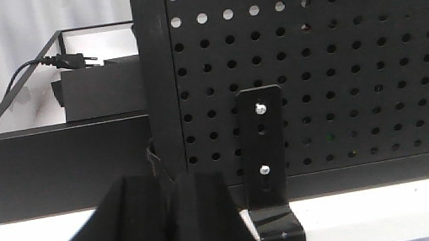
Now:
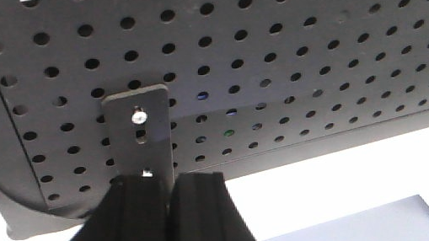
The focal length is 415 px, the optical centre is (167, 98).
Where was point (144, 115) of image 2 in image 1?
[264, 107]
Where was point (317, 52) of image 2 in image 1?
[392, 67]
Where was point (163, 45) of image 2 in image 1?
[277, 54]
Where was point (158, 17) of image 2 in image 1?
[275, 32]
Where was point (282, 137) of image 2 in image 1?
[377, 150]
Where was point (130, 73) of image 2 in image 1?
[255, 74]
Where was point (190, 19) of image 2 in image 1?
[295, 35]
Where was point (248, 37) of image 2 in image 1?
[336, 51]
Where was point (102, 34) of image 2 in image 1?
[239, 42]
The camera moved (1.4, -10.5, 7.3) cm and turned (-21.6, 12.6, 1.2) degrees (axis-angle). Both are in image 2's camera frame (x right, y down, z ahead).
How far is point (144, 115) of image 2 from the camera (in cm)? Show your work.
Same point in image 1: (264, 107)
Lens distortion: small
With the camera's turn undone = (264, 107) rotated by (21.6, -12.6, -1.2) degrees = (172, -56)
Disparity in y = -56 − 115 = -171 px
Pixels from centre = -56 − 98 = -154 px
Depth = (focal length × move down − pixels from centre × move ahead) ÷ disparity = (415 × (-10.5) − (-154) × 7.3) ÷ (-171) = (-4357.5 − (-1124.2)) ÷ (-171) = -3233.3 ÷ (-171) = 18.9 cm
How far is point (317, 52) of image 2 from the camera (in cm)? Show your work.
Same point in image 1: (392, 67)
Lens distortion: small
With the camera's turn undone = (392, 67) rotated by (21.6, -12.6, -1.2) degrees = (298, -97)
Disparity in y = -97 − 52 = -149 px
Pixels from centre = -97 − 98 = -195 px
Depth = (focal length × move down − pixels from centre × move ahead) ÷ disparity = (415 × (-10.5) − (-195) × 7.3) ÷ (-149) = (-4357.5 − (-1423.5)) ÷ (-149) = -2934 ÷ (-149) = 19.7 cm
